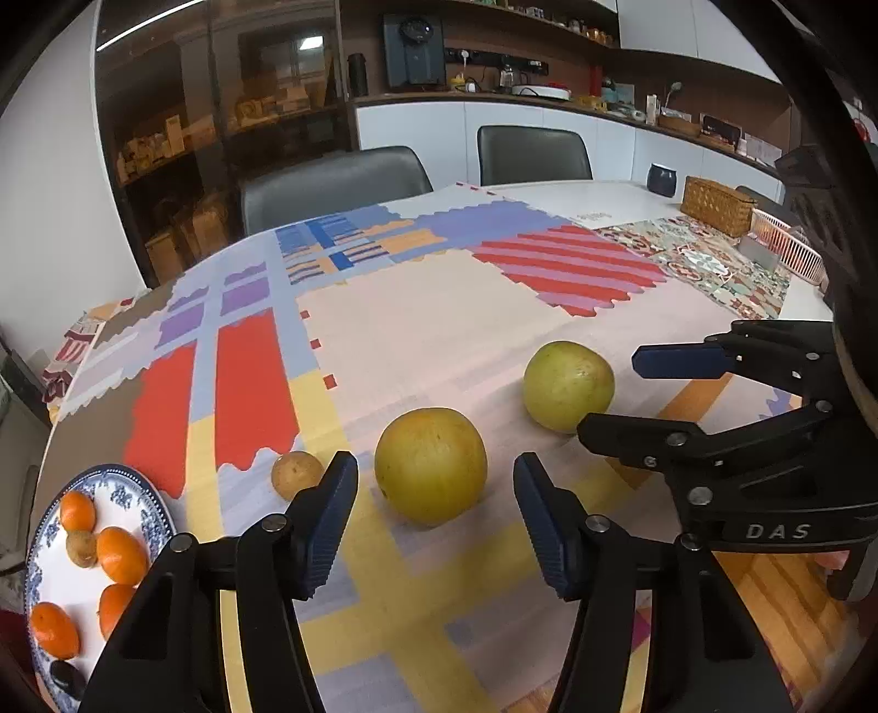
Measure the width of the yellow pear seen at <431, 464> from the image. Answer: 4.6 centimetres
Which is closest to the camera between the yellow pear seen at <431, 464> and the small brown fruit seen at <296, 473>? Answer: The yellow pear
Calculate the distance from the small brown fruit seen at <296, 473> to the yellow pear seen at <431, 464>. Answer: 6.8 centimetres
